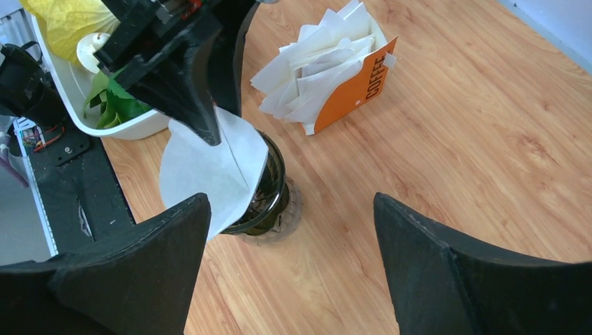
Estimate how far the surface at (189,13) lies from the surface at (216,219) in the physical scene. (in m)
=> 0.150
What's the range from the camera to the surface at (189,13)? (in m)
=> 0.154
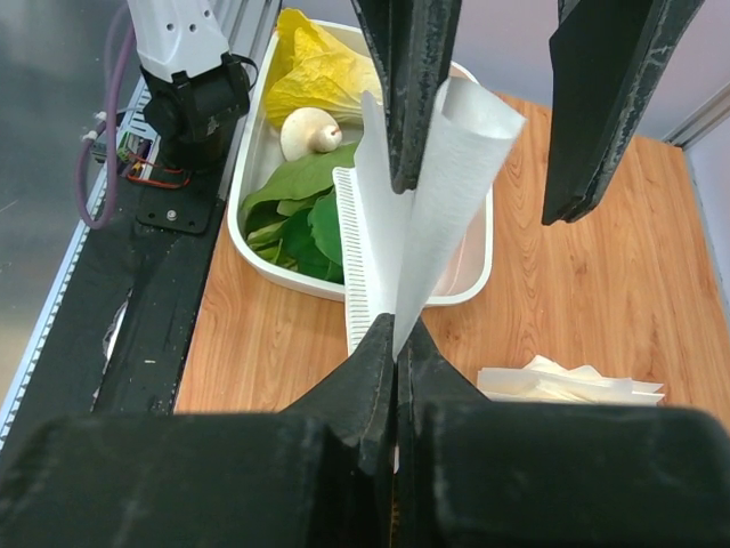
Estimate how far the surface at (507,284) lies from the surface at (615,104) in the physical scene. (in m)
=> 0.527
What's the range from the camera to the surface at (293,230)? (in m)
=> 0.476
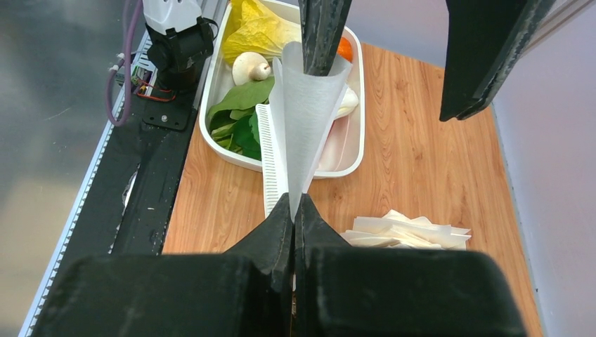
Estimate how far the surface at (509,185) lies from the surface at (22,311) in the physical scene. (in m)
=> 0.910
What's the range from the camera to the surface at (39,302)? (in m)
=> 0.375
